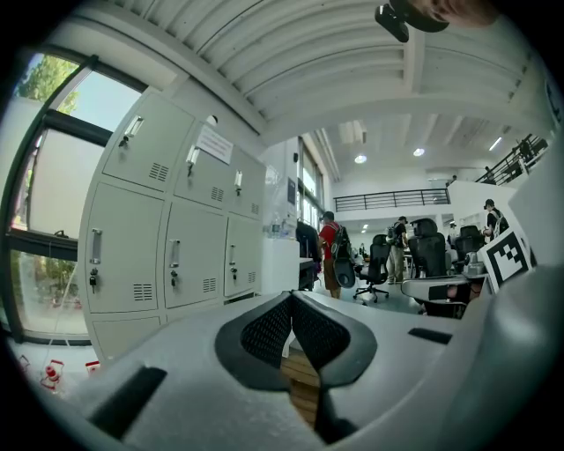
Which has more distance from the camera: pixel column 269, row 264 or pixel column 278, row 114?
Farther: pixel column 278, row 114
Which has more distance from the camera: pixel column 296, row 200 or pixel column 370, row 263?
Farther: pixel column 296, row 200
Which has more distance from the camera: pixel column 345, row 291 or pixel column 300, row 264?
Farther: pixel column 345, row 291
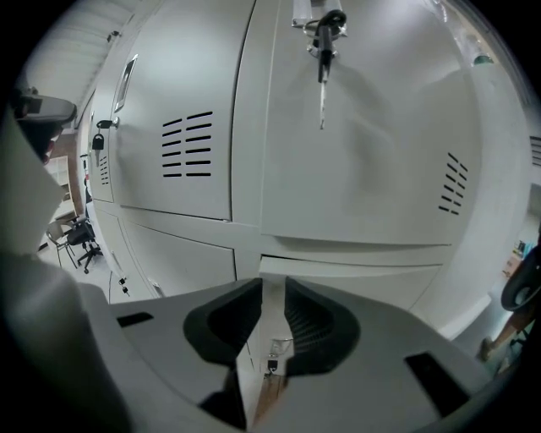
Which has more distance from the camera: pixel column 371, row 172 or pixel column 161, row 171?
Farther: pixel column 161, row 171
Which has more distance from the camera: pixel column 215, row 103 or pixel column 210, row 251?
Farther: pixel column 210, row 251
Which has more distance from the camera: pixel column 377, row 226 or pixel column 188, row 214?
Farther: pixel column 188, row 214
